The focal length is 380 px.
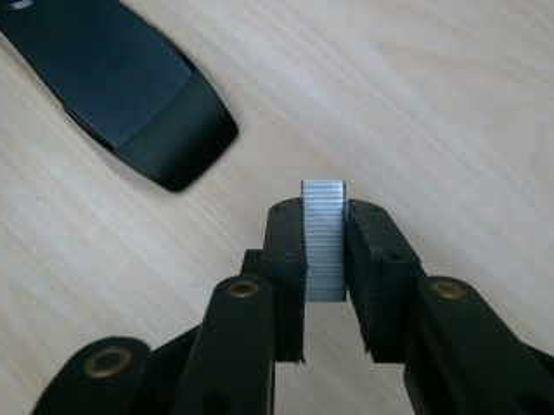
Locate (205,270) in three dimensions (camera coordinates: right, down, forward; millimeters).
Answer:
(-28, 25, 150)

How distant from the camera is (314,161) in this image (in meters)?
0.153

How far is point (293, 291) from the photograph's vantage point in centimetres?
7.2

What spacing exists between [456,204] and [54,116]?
0.566 ft

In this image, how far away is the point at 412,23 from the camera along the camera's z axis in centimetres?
16.0

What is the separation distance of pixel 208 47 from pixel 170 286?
0.103 meters

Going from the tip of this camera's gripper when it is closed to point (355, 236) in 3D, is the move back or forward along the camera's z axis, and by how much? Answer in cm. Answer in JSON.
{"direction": "back", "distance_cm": 2.4}

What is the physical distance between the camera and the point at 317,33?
0.532ft

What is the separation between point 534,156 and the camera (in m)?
0.147

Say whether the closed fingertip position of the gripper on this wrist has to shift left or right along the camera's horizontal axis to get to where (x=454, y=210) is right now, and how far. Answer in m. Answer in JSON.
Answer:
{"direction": "right", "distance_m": 0.057}

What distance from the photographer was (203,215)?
15.4 cm

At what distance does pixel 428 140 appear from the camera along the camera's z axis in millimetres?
151

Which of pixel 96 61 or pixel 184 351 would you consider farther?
pixel 96 61

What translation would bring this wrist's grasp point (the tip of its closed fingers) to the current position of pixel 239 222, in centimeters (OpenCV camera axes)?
(-2.8, -0.1, 4.0)

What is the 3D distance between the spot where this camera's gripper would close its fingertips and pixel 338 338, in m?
0.054

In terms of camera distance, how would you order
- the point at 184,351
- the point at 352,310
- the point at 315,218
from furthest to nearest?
the point at 352,310
the point at 315,218
the point at 184,351

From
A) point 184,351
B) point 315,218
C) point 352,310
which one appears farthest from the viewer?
point 352,310

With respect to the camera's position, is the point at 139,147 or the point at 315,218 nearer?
the point at 315,218

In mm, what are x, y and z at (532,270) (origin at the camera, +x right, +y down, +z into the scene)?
(98, 24, 140)

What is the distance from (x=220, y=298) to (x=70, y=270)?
11.5 cm

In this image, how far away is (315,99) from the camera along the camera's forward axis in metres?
0.157

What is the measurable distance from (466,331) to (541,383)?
0.012 m

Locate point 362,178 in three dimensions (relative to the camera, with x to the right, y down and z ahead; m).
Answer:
(0.035, -0.012, 0.151)

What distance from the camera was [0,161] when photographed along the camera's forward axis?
0.164 meters

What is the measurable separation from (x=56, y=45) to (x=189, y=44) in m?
0.052
